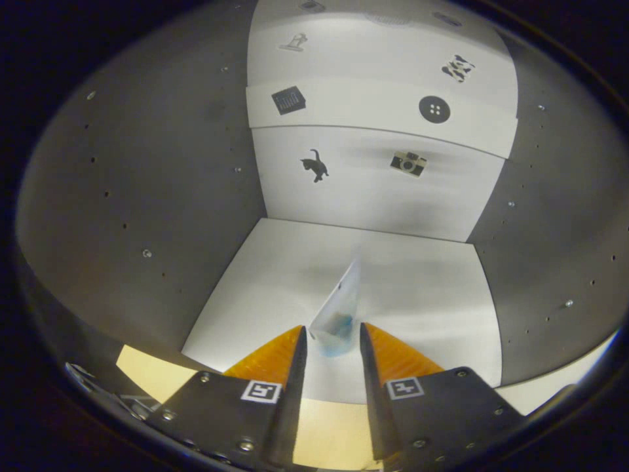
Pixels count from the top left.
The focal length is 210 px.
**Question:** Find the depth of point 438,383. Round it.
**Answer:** I'd say 6 centimeters.

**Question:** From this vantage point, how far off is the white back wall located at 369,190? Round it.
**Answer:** The depth is 28 centimeters.

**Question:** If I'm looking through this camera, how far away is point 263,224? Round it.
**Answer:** Around 32 centimeters.

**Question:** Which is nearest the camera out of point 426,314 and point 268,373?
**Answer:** Pretty sure it's point 268,373.

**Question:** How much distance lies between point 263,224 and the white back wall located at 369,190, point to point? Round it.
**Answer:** roughly 17 centimeters

